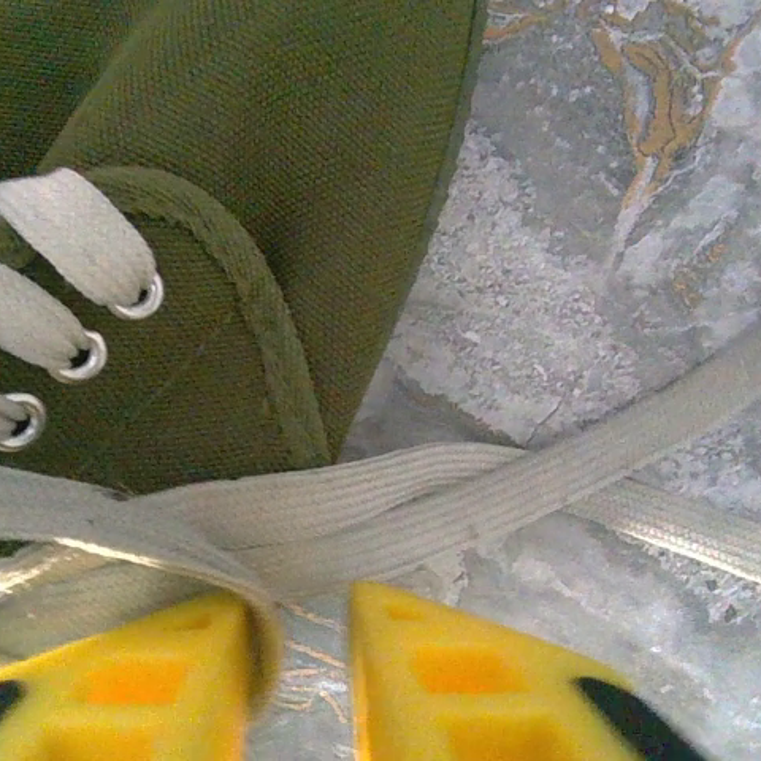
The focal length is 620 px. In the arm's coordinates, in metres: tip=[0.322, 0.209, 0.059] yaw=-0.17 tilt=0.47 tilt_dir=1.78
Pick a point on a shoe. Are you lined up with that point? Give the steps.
Shoe: pixel (151, 214)
Where the gripper would land: (309, 593)
Gap right in the image ≈ -0.017 m
Gap up in the image ≈ 0.058 m
Image right, in the arm's axes = (cos(yaw), sin(yaw)) = (cos(-0.17), sin(-0.17)) = (0.986, -0.169)
Image up, in the arm's axes = (-sin(yaw), cos(yaw)) = (0.169, 0.986)
Move = gap right × image right + gap up × image up = -0.017 × (0.986, -0.169) + 0.058 × (0.169, 0.986) = (-0.007, 0.060) m
New position = tip + move = (0.322, 0.209) + (-0.007, 0.060) = (0.315, 0.269) m
Length of the move = √((-0.007)² + 0.060²) = 0.060 m
Lined up (within 0.02 m)? 0.060 ≥ 0.02, so no
